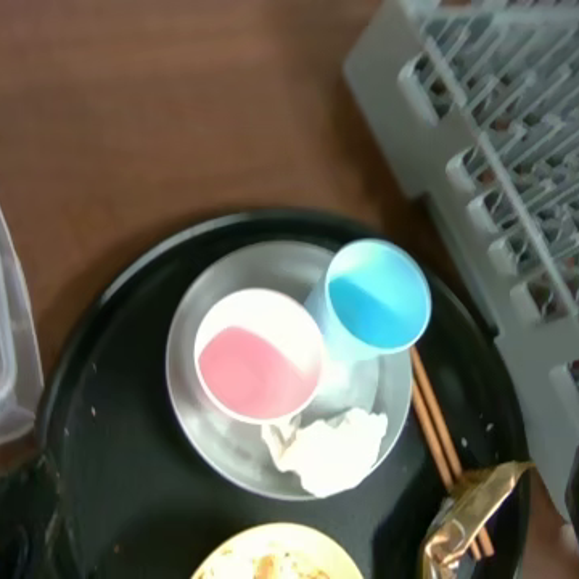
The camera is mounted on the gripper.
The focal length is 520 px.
Horizontal side of the yellow bowl at column 272, row 539 where the fingertips appear: right
The vertical direction in the image that takes the gripper away from the yellow bowl at column 272, row 539 is up.
The vertical direction in the picture that takes the yellow bowl at column 272, row 539 to the pink cup is up.
Horizontally, the gripper falls on this side of the pink cup in the photo: right
